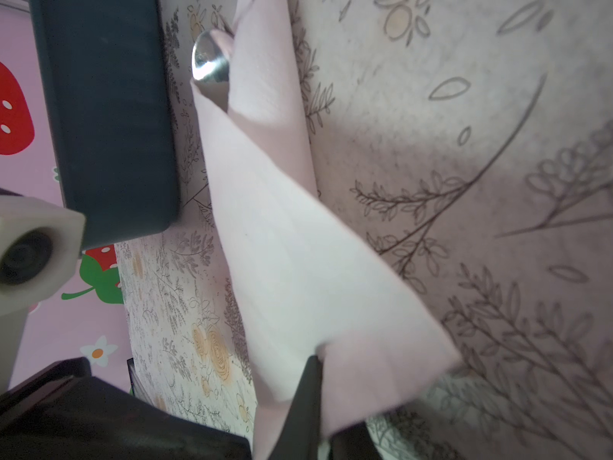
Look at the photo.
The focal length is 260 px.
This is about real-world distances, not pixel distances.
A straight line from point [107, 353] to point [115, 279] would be 6.1in long.
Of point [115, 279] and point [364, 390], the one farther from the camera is point [115, 279].
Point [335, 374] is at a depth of 3.3in.
